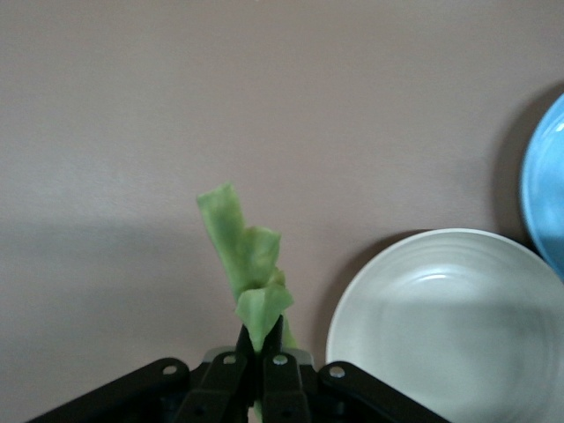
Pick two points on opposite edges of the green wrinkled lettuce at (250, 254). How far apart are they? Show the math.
True size ≈ 6.0 cm
Edges: (226, 183), (275, 323)
Size in pixels = √((275 - 226)² + (323 - 183)²) = 148 px
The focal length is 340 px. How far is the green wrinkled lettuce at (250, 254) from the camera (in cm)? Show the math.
Distance = focal length · true size / size in pixels = 340 · 6.0 / 148 = 13.8 cm
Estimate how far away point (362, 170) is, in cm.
28.5
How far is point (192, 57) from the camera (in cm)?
28.8
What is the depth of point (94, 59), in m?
0.289
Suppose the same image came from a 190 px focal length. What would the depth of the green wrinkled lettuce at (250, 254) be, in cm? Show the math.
Distance = focal length · true size / size in pixels = 190 · 6.0 / 148 = 7.7 cm
